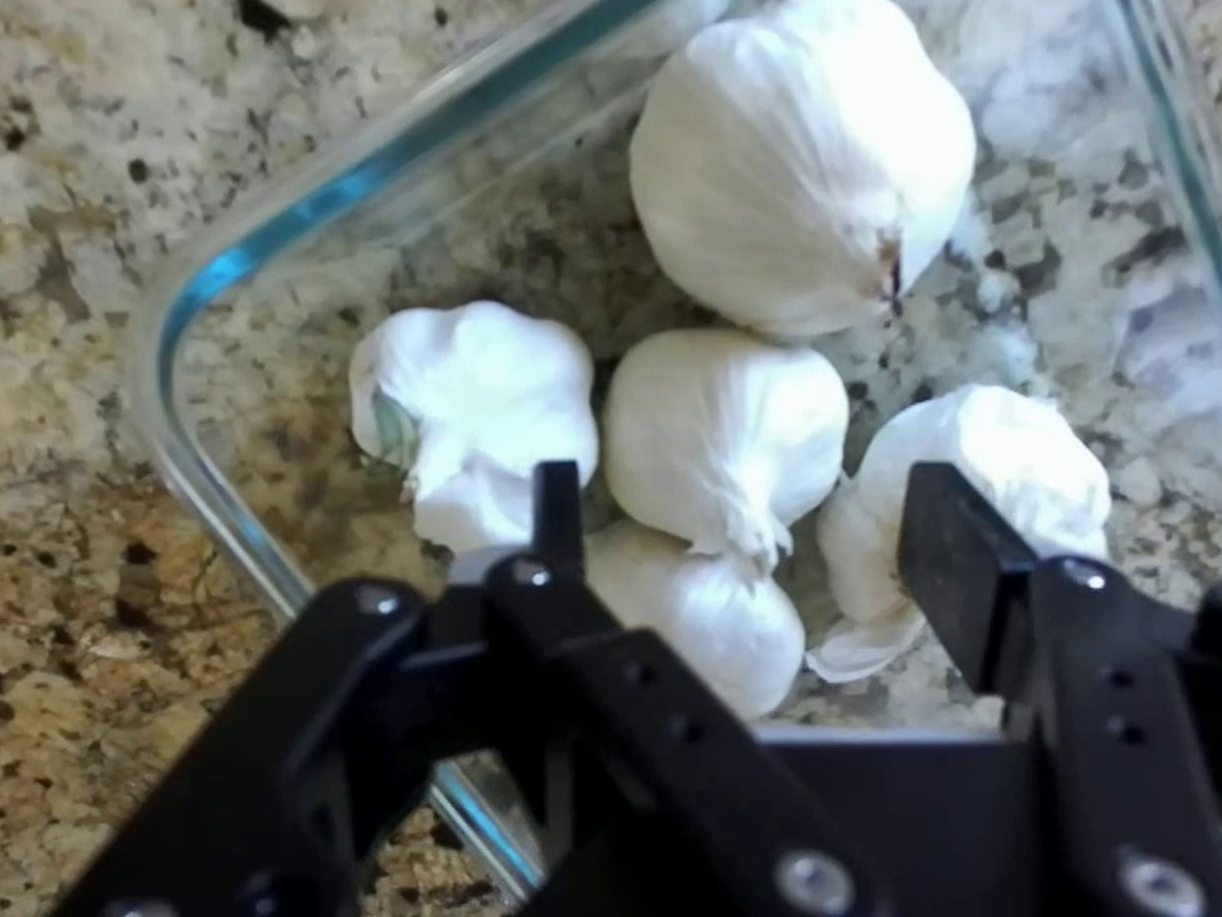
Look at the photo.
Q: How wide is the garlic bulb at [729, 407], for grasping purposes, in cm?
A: 4.8 centimeters
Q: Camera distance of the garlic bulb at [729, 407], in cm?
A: 18.1 centimeters
